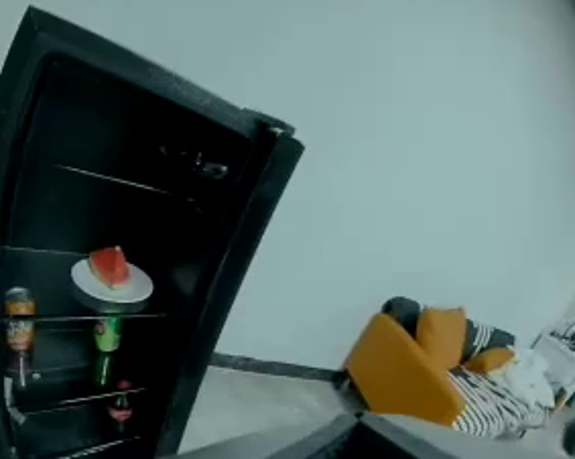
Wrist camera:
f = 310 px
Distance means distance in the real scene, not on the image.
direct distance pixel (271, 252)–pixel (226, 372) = 643 mm
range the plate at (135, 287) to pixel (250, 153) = 338 mm
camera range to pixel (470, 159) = 1310 mm
